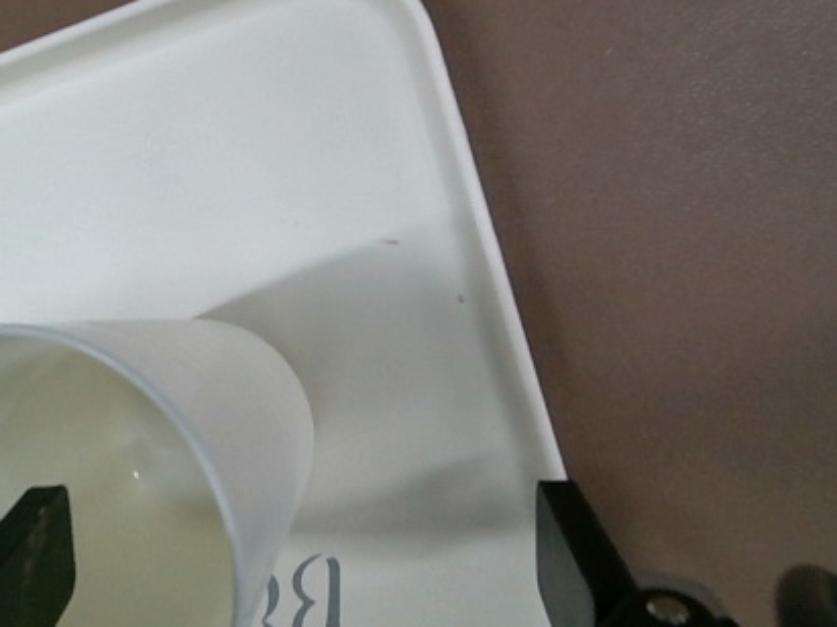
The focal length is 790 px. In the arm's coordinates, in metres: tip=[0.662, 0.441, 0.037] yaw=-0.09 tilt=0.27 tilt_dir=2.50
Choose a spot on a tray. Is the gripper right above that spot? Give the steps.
Tray: pixel (235, 149)
Where the gripper would land: (303, 495)
Error right in the picture ≈ -0.028 m
Error up in the picture ≈ 0.077 m
Picture right, in the arm's axes = (cos(yaw), sin(yaw)) = (cos(-0.09), sin(-0.09)) = (0.996, -0.090)
Picture up, in the arm's axes = (-sin(yaw), cos(yaw)) = (0.090, 0.996)
Move = error right × picture right + error up × picture up = -0.028 × (0.996, -0.090) + 0.077 × (0.090, 0.996) = (-0.021, 0.079) m
New position = tip + move = (0.662, 0.441) + (-0.021, 0.079) = (0.641, 0.520) m
Length of the move = √((-0.021)² + 0.079²) = 0.082 m
Lined up (within 0.02 m)? 0.082 ≥ 0.02, so no
